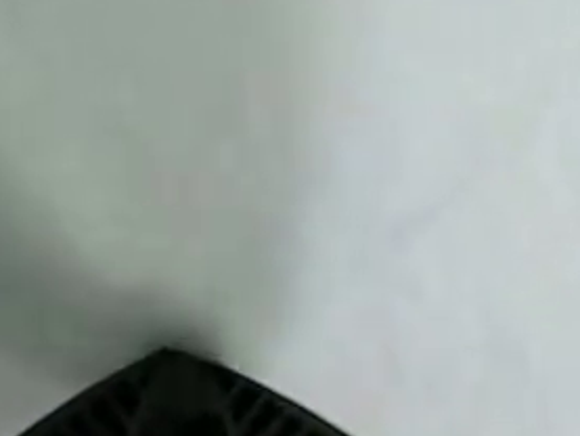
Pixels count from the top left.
<question>Do you think point [260, 38] or point [545, 252] is closer to the camera?</question>
<answer>point [260, 38]</answer>
<question>Does point [300, 382] lie farther from the camera than point [126, 30]? Return a boolean.</question>
<answer>true</answer>
<question>Find the depth of point [342, 227]. (in cm)</question>
<answer>13.7 cm</answer>
<question>How far away from the viewer does point [153, 82] sit? (in cm)</question>
<answer>12.3 cm</answer>
<question>Checking: how far is point [139, 128] from my camera right now? (in cm)</question>
<answer>12.6 cm</answer>
